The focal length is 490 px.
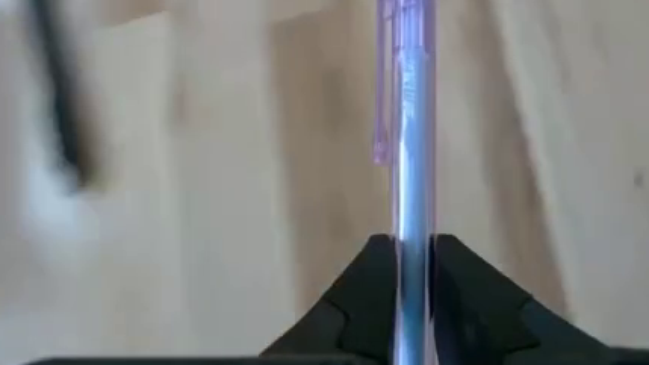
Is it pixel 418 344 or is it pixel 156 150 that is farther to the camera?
pixel 156 150

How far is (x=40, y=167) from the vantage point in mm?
215

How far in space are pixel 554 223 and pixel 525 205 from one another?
0.035 feet

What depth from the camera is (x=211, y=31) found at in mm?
203

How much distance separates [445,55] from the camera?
17.2 cm

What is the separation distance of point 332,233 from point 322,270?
1.3 centimetres

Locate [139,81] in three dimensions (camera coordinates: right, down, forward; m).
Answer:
(-0.075, -0.042, 0.209)

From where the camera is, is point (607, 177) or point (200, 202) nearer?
point (607, 177)

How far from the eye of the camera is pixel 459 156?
0.165 metres

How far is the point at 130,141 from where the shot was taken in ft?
0.672

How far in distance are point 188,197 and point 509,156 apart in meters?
0.119

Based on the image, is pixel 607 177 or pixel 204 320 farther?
pixel 204 320

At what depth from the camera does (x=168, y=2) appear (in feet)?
0.693

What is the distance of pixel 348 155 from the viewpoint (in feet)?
0.581

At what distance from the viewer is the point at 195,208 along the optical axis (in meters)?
0.191

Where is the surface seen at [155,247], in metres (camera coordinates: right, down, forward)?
(-0.064, 0.025, 0.193)

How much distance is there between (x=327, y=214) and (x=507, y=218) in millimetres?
62
